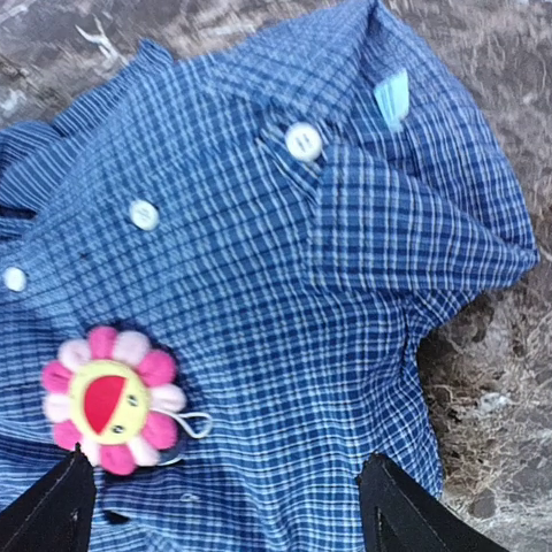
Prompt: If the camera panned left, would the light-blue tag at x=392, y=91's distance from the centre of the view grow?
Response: Yes.

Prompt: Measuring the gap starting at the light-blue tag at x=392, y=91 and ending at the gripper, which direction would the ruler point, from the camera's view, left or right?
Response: Left.

